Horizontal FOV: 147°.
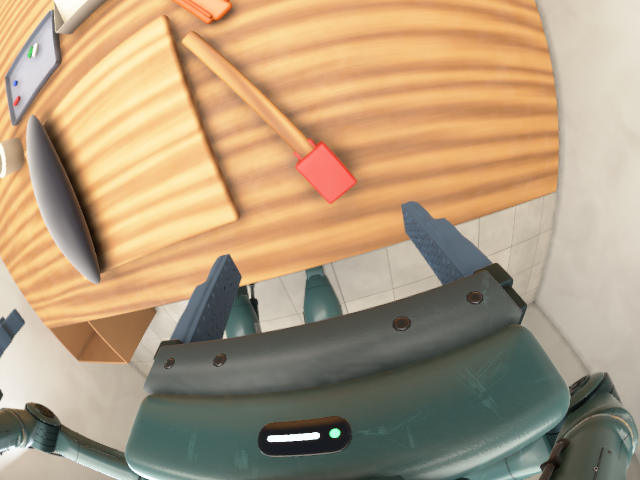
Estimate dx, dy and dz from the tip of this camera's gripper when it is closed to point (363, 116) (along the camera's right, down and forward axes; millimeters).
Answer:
(68, -187, 187)

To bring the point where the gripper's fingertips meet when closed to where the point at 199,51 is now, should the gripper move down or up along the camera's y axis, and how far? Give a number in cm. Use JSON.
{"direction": "up", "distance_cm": 26.8}

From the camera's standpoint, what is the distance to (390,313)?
0.06 meters

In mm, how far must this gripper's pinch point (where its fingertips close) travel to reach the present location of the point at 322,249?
294

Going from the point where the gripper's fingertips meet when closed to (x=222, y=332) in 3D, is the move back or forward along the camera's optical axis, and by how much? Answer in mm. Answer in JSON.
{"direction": "back", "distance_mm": 37}

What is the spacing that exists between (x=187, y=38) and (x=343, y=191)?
0.33 m

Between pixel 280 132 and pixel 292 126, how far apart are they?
0.72 inches

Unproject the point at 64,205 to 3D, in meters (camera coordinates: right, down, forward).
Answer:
(-0.466, -0.063, 0.281)

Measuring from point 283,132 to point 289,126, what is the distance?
0.01 metres

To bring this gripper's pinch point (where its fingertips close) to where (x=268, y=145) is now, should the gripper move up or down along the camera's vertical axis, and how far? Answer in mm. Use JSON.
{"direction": "up", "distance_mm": 145}

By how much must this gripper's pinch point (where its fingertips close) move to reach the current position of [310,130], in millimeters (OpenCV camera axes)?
(-12, -165, 195)

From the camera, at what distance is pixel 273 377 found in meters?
0.05

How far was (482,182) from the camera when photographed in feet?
1.29

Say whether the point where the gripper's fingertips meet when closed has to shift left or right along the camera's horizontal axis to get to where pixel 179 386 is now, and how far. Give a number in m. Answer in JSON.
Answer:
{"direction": "left", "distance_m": 0.038}

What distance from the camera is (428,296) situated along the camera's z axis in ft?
0.20

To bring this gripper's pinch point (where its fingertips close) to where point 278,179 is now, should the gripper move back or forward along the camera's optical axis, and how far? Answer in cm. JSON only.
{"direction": "forward", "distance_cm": 22.9}

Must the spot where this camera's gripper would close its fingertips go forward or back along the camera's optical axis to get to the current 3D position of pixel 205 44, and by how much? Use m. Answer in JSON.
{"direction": "forward", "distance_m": 0.097}

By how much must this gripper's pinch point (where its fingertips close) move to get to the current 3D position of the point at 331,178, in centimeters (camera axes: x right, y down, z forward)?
(1.8, -8.6, 18.3)

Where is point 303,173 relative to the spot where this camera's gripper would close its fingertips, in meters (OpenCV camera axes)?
(-0.020, -0.092, 0.179)

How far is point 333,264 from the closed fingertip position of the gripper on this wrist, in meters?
1.19
